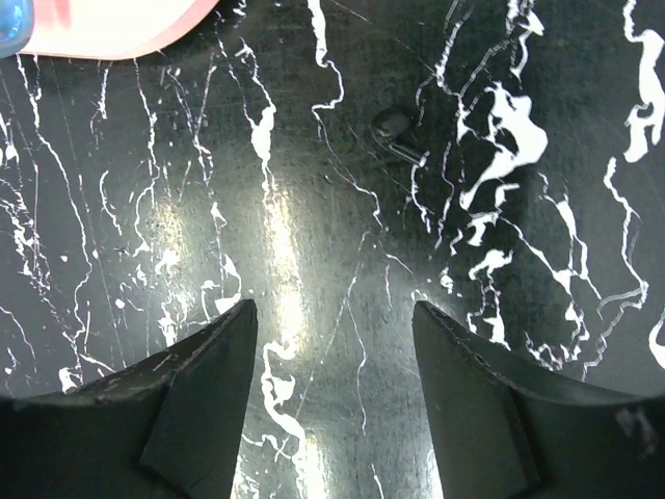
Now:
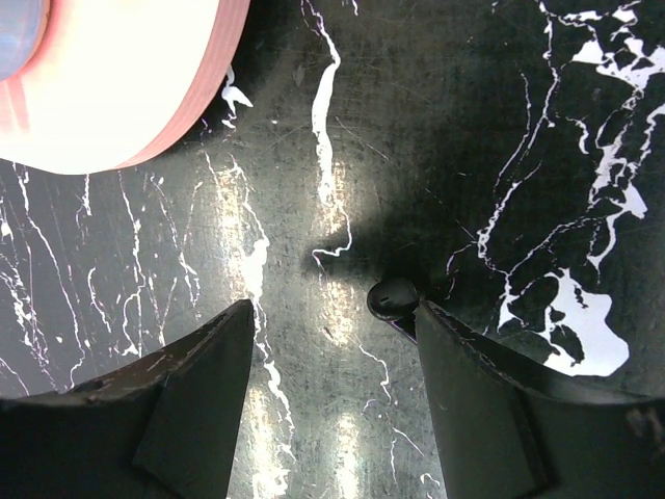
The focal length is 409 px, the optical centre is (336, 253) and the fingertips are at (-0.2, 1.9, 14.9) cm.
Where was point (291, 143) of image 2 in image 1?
[291, 20]
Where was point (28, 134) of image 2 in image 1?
[69, 30]
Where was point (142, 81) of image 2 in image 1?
out of view
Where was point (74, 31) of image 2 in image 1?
out of view
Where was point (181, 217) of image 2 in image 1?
[196, 102]
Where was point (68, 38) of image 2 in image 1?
out of view
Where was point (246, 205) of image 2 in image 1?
[255, 79]
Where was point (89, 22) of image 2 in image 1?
out of view
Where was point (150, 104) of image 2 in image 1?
out of view
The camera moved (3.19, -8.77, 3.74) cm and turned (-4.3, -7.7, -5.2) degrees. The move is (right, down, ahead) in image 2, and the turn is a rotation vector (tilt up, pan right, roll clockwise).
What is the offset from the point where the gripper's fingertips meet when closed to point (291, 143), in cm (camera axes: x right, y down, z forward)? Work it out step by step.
Same point in image 1: (291, 20)
Lens distortion: small
Without the rotation = (291, 20) rotated by (4.3, 7.7, 5.2) degrees = (369, -23)
Shift in y = -23 - 143 = -166 px
Pixels from centre = -23 - 253 = -276 px
Depth = (focal length * move down - pixels from centre * move ahead) / shift = (409 * (-8.77) - (-276) * 3.74) / (-166) = (-3586.93 - (-1032.24)) / (-166) = -2554.69 / (-166) = 15.4 cm
Right of the camera = (x - centre x) * depth / focal length = (291 - 336) * 15.4 / 409 = -1.7 cm
Down from the camera = (y - centre y) * depth / focal length = (143 - 253) * 15.4 / 409 = -4.1 cm
From the fingertips = (right, down, depth) - fingertips = (-1.7, -4.1, 15.4) - (-0.2, 1.9, 14.9) = (-1.5, -6.0, 0.5) cm
Between the fingers? no
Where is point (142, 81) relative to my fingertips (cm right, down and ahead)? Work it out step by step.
Same point in image 1: out of view, so can't triangulate
Depth ~ 13.1 cm
Right of the camera = (x - centre x) * depth / focal length = (142 - 336) * 13.1 / 409 = -6.2 cm
Down from the camera = (y - centre y) * depth / focal length = (81 - 253) * 13.1 / 409 = -5.5 cm
From the fingertips = (right, down, depth) - fingertips = (-6.2, -5.5, 13.1) - (-0.2, 1.9, 14.9) = (-6.0, -7.4, -1.8) cm
Between the fingers? no
